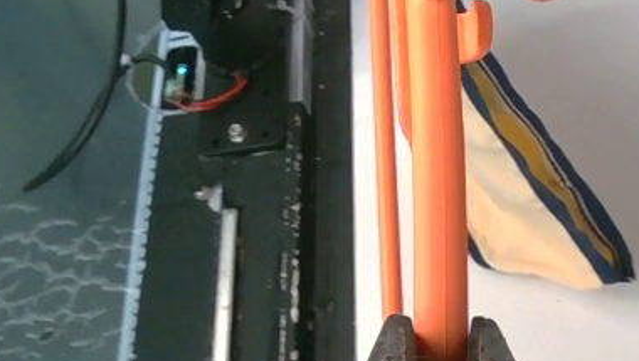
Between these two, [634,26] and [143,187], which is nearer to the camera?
[634,26]

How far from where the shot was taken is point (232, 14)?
54.9 centimetres

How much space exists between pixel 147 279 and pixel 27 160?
16.9cm

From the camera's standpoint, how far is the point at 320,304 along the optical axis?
50.1 centimetres

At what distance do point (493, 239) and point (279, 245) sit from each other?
0.16 metres

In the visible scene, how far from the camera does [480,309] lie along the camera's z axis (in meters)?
0.46

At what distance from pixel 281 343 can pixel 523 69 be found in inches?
10.56

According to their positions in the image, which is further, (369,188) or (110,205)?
(110,205)

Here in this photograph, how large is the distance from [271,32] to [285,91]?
4.7 centimetres

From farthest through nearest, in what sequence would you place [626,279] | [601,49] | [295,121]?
[295,121] → [601,49] → [626,279]

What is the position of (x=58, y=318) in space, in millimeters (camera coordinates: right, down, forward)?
(-184, 100, 555)

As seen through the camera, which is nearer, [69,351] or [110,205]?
[69,351]

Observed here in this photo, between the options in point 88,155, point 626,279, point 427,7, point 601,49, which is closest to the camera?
point 427,7

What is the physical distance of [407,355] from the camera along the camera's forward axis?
0.378ft

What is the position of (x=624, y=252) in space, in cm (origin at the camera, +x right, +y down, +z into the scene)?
(18.9, 4.4, 42.4)

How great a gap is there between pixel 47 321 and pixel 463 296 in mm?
490

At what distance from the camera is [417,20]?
135 millimetres

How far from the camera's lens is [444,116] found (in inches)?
5.10

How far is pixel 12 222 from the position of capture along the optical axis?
2.011ft

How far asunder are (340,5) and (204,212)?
0.21 metres

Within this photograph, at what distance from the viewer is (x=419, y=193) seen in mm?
128

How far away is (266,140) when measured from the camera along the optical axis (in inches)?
22.47

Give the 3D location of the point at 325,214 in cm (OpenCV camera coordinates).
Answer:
(0.6, 2.5, 53.5)
